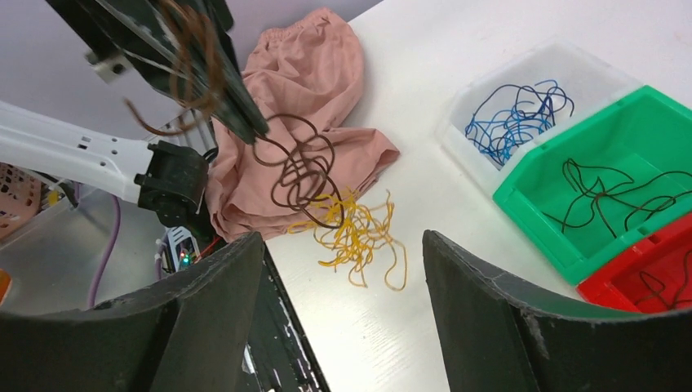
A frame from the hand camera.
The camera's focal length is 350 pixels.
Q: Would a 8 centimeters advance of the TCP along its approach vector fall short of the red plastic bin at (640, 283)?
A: No.
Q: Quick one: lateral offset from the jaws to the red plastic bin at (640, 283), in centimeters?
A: right: 28
